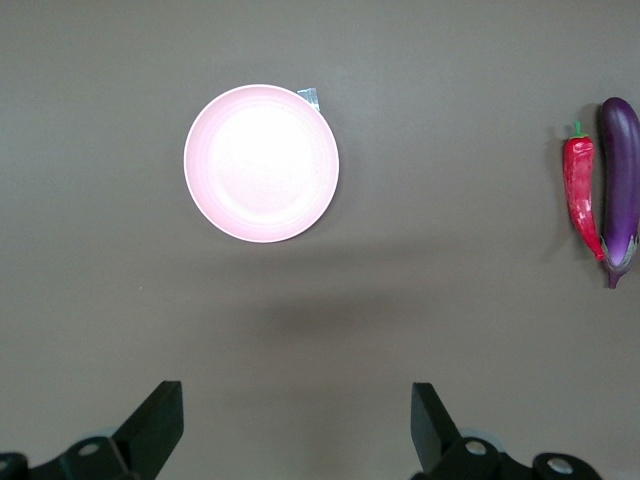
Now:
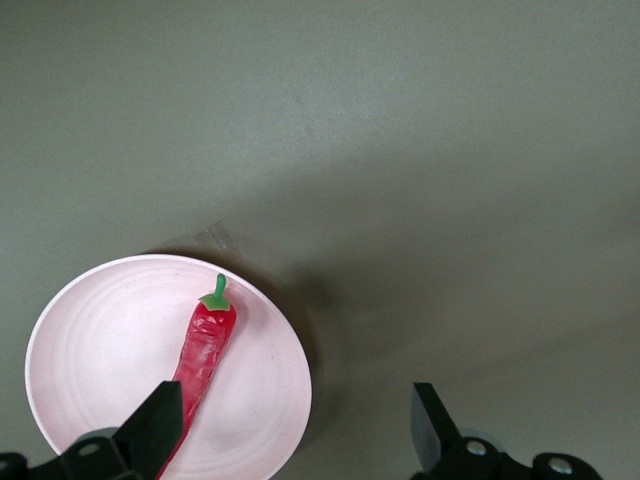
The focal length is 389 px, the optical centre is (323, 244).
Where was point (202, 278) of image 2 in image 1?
[297, 111]
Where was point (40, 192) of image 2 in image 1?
[226, 41]
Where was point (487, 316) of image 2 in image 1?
[437, 185]
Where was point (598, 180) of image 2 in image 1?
[512, 128]
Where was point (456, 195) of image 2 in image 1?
[439, 112]
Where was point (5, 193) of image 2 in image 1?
[207, 36]
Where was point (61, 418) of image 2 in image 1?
[194, 165]
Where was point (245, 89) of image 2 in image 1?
[351, 23]
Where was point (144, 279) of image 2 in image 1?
[266, 103]
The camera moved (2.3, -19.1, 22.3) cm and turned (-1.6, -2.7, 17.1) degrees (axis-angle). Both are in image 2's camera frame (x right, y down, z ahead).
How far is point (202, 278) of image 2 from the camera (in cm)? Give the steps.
Same point in image 1: (297, 111)
Lens distortion: small
Without the rotation = (297, 111) rotated by (1.6, 2.7, -17.1) degrees = (275, 110)
Shift in y = 110 − 278 = -168 px
Pixels from centre = 110 − 244 = -134 px
Depth = (focal length × move down − pixels from centre × move ahead) ÷ shift = (389 × (-19.1) − (-134) × 22.3) ÷ (-168) = (-7429.9 − (-2988.2)) ÷ (-168) = -4441.7 ÷ (-168) = 26.4 cm
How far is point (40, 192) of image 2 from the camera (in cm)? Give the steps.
Same point in image 1: (226, 41)
Lens distortion: small
Without the rotation = (226, 41) rotated by (1.6, 2.7, -17.1) degrees = (187, 65)
Shift in x = 187 − 40 = 147 px
Pixels from centre = 187 − 323 = -136 px
Depth = (focal length × move right − pixels from centre × move ahead) ÷ shift = (389 × 2.3 − (-136) × 22.3) ÷ 147 = (894.7 − (-3032.8)) ÷ 147 = 3927.5 ÷ 147 = 26.7 cm
